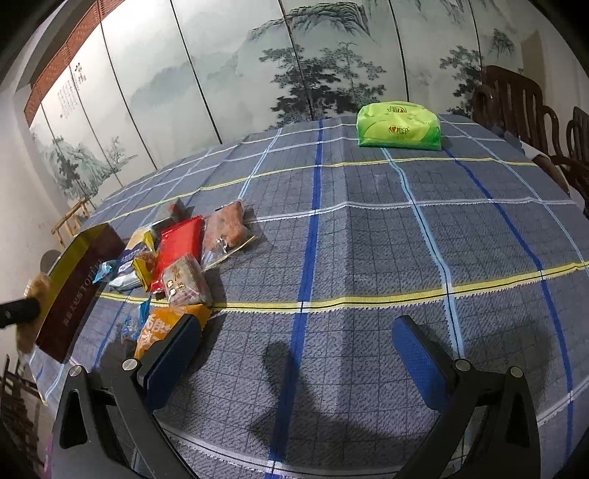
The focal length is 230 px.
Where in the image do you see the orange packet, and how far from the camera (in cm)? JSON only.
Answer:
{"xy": [162, 324], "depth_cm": 14.9}

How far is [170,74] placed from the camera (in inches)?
33.38

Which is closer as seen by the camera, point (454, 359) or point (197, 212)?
point (454, 359)

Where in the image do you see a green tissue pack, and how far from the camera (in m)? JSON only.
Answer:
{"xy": [399, 125], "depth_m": 0.306}

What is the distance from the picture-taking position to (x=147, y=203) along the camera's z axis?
0.46 m

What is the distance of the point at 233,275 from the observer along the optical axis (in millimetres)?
216

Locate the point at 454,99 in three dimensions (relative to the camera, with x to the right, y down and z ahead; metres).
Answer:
(0.948, -0.889, 0.872)

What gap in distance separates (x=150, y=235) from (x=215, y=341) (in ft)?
0.60

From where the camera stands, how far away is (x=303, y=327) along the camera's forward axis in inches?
6.30

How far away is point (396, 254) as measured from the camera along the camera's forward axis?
0.607 feet

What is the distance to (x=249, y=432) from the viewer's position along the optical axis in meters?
0.11

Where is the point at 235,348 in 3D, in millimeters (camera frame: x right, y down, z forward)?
(-46, 76, 160)

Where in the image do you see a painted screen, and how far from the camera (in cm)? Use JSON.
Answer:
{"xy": [258, 74], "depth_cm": 86.0}

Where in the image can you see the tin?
(79, 284)

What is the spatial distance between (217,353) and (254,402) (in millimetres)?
52

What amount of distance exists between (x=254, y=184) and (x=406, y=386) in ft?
1.09

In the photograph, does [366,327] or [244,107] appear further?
[244,107]

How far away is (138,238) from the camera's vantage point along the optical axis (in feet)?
0.98

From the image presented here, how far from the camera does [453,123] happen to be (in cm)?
40.7

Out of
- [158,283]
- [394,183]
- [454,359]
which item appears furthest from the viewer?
[394,183]

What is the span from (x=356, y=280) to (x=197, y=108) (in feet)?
4.27
